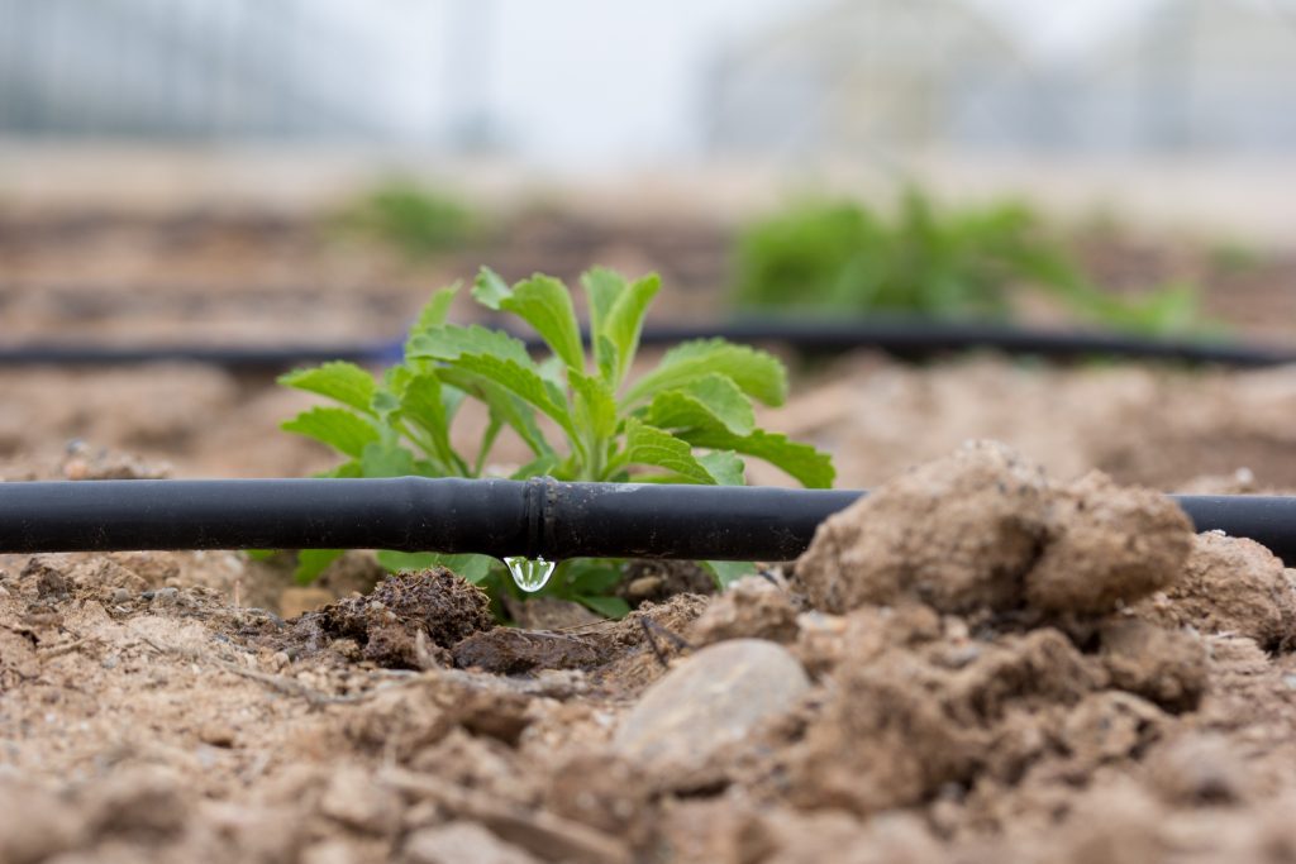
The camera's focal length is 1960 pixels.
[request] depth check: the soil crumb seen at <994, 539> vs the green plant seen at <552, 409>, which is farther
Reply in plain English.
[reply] The green plant, I'd say.
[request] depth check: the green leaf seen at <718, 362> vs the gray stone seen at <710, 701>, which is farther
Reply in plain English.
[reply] The green leaf, I'd say.
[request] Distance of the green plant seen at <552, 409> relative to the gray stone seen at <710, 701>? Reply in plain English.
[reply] My estimate is 11.8 centimetres.
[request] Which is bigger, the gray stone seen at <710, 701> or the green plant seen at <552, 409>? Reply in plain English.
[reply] I think the green plant.
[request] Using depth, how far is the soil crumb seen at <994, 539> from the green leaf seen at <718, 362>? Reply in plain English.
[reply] 13.8 centimetres or so.
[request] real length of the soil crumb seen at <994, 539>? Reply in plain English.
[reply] Roughly 7.9 centimetres at its longest.
